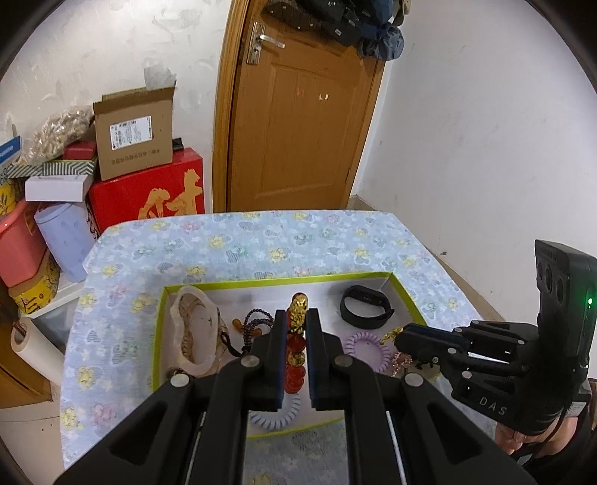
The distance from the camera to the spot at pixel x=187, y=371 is 0.153 m.
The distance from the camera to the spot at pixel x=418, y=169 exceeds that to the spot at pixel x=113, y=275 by 0.849 m.
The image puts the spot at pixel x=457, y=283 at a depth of 1.060 m.
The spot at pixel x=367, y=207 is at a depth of 1.482 m.
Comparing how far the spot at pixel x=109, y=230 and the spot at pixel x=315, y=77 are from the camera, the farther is the spot at pixel x=315, y=77.
